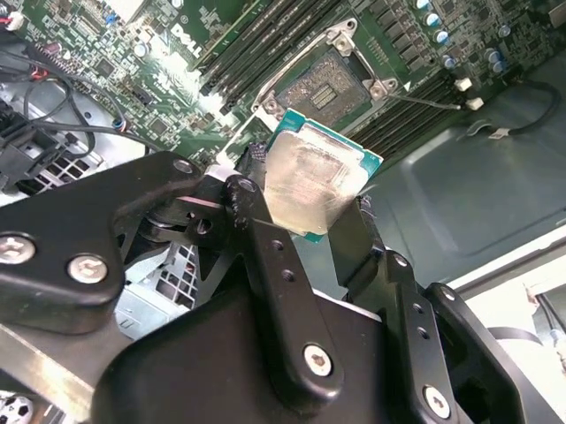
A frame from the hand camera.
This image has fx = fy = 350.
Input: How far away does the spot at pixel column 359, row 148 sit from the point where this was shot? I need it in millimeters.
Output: 141
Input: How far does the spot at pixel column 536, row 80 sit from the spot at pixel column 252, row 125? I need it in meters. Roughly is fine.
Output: 0.22
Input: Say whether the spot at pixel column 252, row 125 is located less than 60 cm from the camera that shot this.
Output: Yes.
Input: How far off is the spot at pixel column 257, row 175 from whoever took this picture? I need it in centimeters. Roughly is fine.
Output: 13
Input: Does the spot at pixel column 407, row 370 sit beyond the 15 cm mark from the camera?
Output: No.
